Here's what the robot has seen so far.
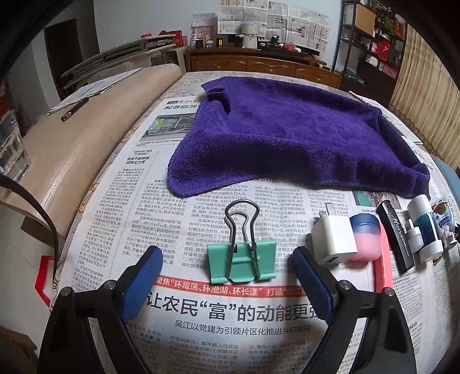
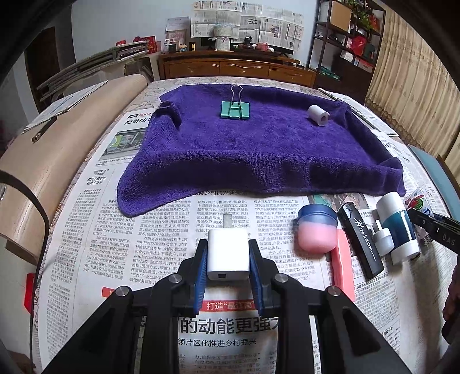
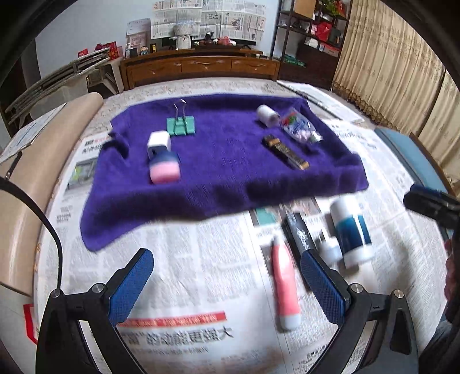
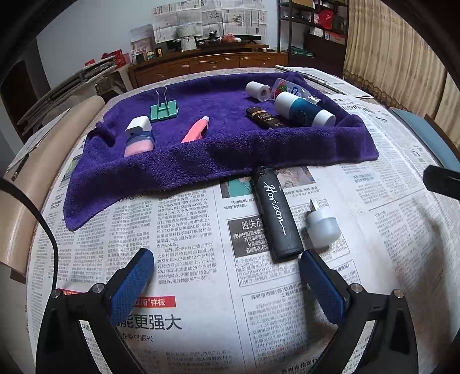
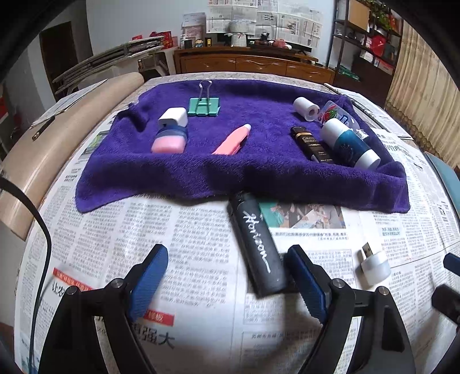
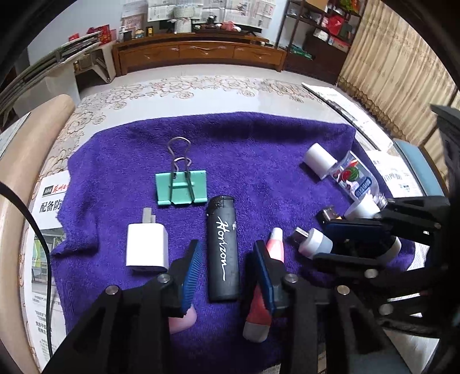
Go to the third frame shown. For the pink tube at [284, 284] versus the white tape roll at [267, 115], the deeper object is the white tape roll.
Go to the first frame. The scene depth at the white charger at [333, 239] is 0.096m.
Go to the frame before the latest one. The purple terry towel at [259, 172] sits 0.124m from the camera.
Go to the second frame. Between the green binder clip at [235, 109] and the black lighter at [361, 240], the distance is 0.232m.
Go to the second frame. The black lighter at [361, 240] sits 0.124m from the camera.
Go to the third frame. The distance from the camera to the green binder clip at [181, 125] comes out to 0.239m.
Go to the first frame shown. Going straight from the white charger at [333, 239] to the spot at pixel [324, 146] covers 0.084m.
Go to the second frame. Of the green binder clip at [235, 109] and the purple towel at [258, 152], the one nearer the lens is the purple towel.
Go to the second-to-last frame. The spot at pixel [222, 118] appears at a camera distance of 0.216m.
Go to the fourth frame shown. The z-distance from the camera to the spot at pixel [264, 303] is 0.097m.
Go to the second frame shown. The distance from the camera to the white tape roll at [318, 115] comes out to 0.241m.
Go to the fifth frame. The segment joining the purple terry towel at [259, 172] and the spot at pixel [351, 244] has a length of 0.100m.
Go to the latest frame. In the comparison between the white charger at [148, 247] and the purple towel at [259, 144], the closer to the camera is the white charger.
